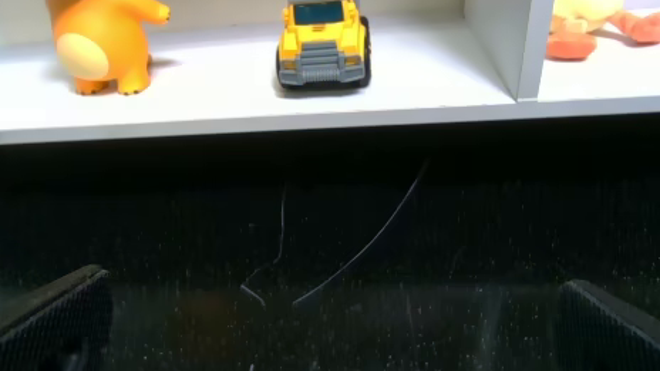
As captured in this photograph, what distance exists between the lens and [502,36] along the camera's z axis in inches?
12.21

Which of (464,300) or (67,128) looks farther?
(67,128)

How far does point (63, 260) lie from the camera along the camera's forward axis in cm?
33.9

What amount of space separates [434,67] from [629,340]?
28.6 cm

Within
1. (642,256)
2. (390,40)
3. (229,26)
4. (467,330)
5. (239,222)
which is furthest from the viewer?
(229,26)

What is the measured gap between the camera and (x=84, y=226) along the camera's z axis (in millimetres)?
369

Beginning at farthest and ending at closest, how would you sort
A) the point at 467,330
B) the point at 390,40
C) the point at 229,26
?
the point at 229,26, the point at 390,40, the point at 467,330

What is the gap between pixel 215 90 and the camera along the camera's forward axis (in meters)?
0.341

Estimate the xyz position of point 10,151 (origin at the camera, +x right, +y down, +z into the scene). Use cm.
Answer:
(-34.4, -3.7, 47.6)

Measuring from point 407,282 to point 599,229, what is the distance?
141 mm

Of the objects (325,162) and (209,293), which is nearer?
(209,293)

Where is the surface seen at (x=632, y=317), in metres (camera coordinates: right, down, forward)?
(0.052, 0.023, 0.082)

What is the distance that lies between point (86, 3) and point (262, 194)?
0.192m

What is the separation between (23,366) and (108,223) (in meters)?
0.327

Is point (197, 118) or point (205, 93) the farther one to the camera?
point (205, 93)

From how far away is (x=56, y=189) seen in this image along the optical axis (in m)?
0.414

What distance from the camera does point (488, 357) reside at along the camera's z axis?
0.254 meters

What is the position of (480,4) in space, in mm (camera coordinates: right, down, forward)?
(119, -144, 362)

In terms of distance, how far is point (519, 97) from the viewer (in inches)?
11.44

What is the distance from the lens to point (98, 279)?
93 mm

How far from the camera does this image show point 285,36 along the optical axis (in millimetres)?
300

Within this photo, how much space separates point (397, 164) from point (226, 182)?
15.0 cm

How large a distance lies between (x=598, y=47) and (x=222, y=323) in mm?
335
